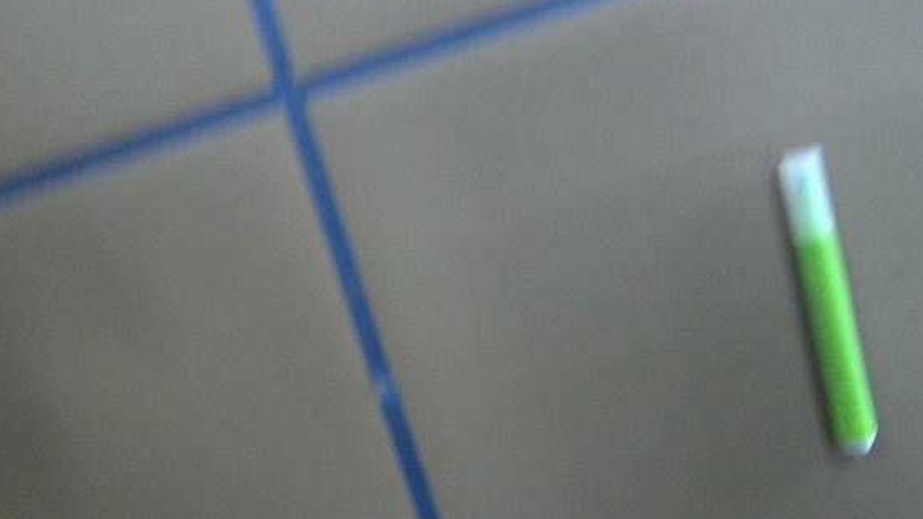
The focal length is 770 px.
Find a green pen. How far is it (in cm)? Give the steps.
Location: (801, 172)
Edges: (797, 149), (859, 455)
Apparent span = √((859 − 797)² + (455 − 149)²) = 312 px
Real span ≈ 14.4 cm
Depth = focal length × real span / apparent span = 770 × 14.4 / 312 = 35.5 cm
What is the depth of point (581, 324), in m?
0.350
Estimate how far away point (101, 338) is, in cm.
34.8
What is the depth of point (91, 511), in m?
0.354
